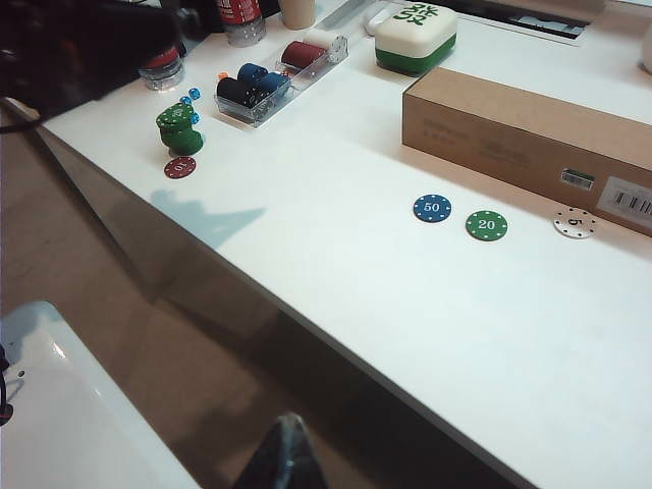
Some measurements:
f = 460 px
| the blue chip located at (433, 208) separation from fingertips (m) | 0.403 |
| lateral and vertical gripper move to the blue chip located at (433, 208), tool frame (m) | right 0.106, down 0.136 |
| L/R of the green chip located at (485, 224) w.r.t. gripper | right |
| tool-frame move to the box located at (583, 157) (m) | right 0.226, down 0.070, forward 0.337 |
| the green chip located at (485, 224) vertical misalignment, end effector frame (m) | down 0.140 |
